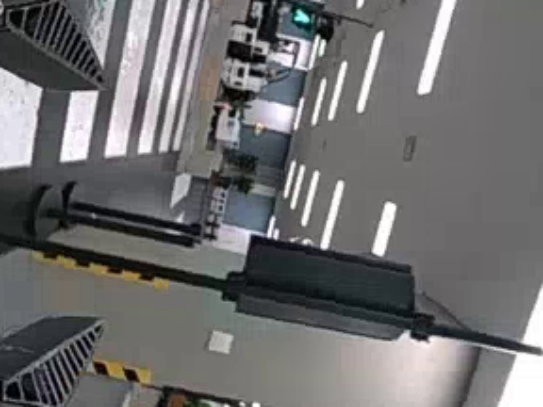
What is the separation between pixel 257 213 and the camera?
40.264 ft

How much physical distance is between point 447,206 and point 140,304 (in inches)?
93.69

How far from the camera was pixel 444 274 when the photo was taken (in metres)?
3.08

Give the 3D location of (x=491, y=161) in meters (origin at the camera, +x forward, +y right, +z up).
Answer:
(2.809, 1.479, 0.288)

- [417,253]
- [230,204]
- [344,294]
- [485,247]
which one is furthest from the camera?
[230,204]

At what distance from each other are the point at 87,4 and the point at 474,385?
3.14m

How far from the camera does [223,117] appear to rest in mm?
9110

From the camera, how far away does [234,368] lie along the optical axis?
2.39 metres

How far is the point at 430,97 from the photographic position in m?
3.99

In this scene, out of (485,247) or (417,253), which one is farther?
(417,253)

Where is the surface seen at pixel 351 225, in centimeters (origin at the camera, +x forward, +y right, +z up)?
(551.9, 106.3, -29.0)

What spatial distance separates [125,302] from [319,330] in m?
1.14

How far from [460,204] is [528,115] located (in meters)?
0.78

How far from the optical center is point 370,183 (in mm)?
5149

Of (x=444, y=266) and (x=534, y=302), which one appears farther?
(x=444, y=266)

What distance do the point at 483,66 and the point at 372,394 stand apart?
251.3cm

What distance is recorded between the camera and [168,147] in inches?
218.65

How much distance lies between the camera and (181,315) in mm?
2339

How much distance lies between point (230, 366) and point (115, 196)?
6.459 ft

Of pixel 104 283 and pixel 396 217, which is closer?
pixel 104 283

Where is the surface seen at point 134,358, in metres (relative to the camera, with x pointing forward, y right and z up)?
(2.353, -0.803, -0.914)

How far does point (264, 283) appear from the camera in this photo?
1615mm

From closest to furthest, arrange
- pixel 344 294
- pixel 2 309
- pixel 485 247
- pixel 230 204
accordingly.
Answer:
pixel 344 294, pixel 2 309, pixel 485 247, pixel 230 204
